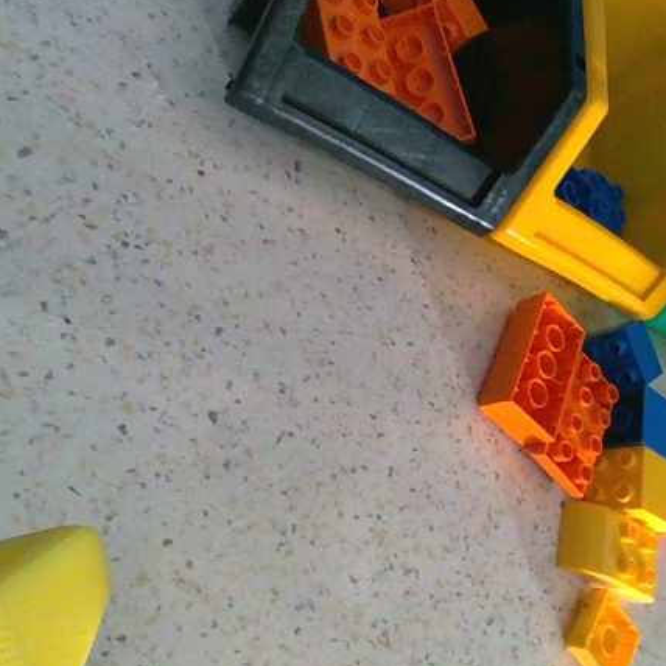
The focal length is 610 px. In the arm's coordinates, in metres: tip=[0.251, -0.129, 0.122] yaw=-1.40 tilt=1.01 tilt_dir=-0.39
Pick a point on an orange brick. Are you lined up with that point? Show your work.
Orange brick: at (419, 55)
Where the gripper would land if lowered vertically: (158, 550)
Gap right in the image ≈ 0.076 m
Gap up in the image ≈ 0.208 m
Image right, in the arm's axes = (cos(yaw), sin(yaw)) = (cos(-1.40), sin(-1.40)) = (0.170, -0.985)
Image up, in the arm's axes = (-sin(yaw), cos(yaw)) = (0.985, 0.170)
Move = gap right × image right + gap up × image up = 0.076 × (0.170, -0.985) + 0.208 × (0.985, 0.170) = (0.218, -0.039) m
Target = tip + move = (0.251, -0.129) + (0.218, -0.039) = (0.469, -0.168) m
Distance to move = √(0.218² + (-0.039)²) = 0.221 m
Lined up (within 0.02 m)? 0.221 ≥ 0.02, so no
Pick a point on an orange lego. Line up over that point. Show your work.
Orange lego: at (602, 635)
Where the gripper would land if lowered vertically: (158, 550)
Gap right in the image ≈ 0.195 m
Gap up in the image ≈ -0.035 m
Image right, in the arm's axes = (cos(yaw), sin(yaw)) = (cos(-1.40), sin(-1.40)) = (0.170, -0.985)
Image up, in the arm's axes = (-sin(yaw), cos(yaw)) = (0.985, 0.170)
Move = gap right × image right + gap up × image up = 0.195 × (0.170, -0.985) + (-0.035) × (0.985, 0.170) = (-0.001, -0.198) m
Target = tip + move = (0.251, -0.129) + (-0.001, -0.198) = (0.250, -0.327) m
Distance to move = √((-0.001)² + (-0.198)²) = 0.198 m
Lined up before the move (within 0.02 m)? 0.198 ≥ 0.02, so no
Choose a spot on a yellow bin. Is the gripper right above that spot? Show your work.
Yellow bin: at (648, 129)
Where the gripper would land if lowered vertically: (158, 550)
Gap right in the image ≈ 0.233 m
Gap up in the image ≈ 0.233 m
Image right, in the arm's axes = (cos(yaw), sin(yaw)) = (cos(-1.40), sin(-1.40)) = (0.170, -0.985)
Image up, in the arm's axes = (-sin(yaw), cos(yaw)) = (0.985, 0.170)
Move = gap right × image right + gap up × image up = 0.233 × (0.170, -0.985) + 0.233 × (0.985, 0.170) = (0.269, -0.190) m
Target = tip + move = (0.251, -0.129) + (0.269, -0.190) = (0.520, -0.319) m
Distance to move = √(0.269² + (-0.190)²) = 0.329 m
Lined up (within 0.02 m)? 0.329 ≥ 0.02, so no
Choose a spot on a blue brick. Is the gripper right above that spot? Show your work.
Blue brick: at (648, 417)
Where the gripper would land if lowered vertically: (158, 550)
Gap right in the image ≈ 0.217 m
Gap up in the image ≈ 0.063 m
Image right, in the arm's axes = (cos(yaw), sin(yaw)) = (cos(-1.40), sin(-1.40)) = (0.170, -0.985)
Image up, in the arm's axes = (-sin(yaw), cos(yaw)) = (0.985, 0.170)
Move = gap right × image right + gap up × image up = 0.217 × (0.170, -0.985) + 0.063 × (0.985, 0.170) = (0.099, -0.203) m
Target = tip + move = (0.251, -0.129) + (0.099, -0.203) = (0.350, -0.332) m
Distance to move = √(0.099² + (-0.203)²) = 0.226 m
Lined up (within 0.02 m)? 0.226 ≥ 0.02, so no
